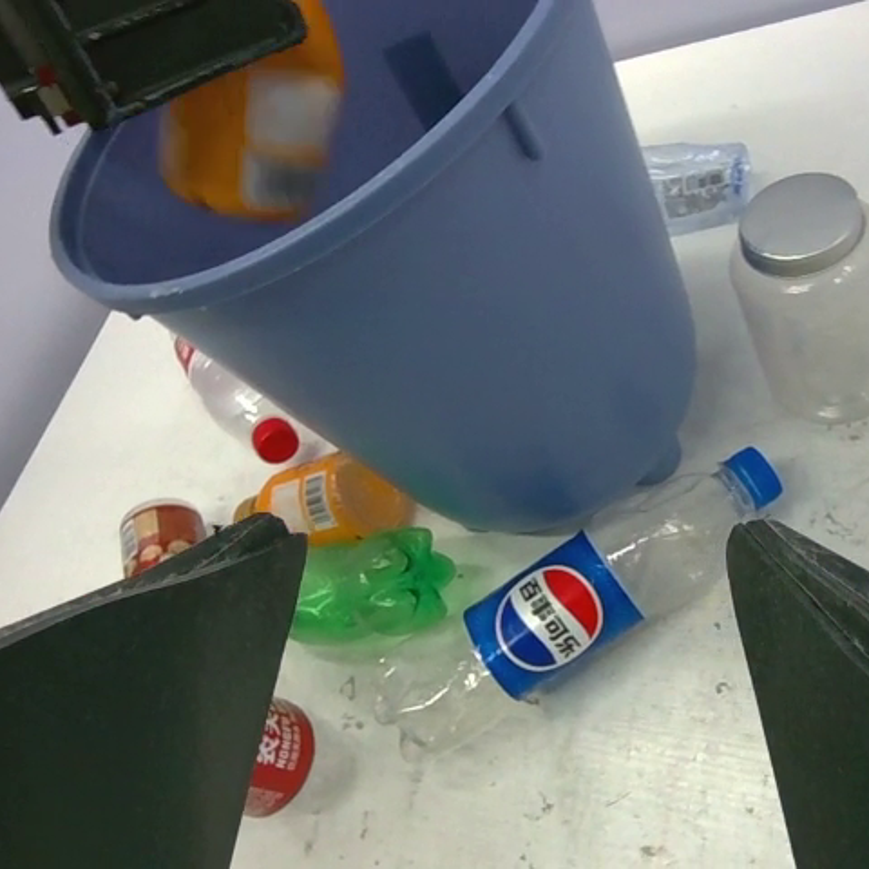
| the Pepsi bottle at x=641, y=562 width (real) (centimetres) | 5.2 |
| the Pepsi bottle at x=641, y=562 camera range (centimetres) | 38.4 |
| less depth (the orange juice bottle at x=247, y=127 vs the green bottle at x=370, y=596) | orange juice bottle |
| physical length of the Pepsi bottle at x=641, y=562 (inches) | 9.2 |
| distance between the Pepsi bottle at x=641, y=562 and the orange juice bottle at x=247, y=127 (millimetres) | 255 |
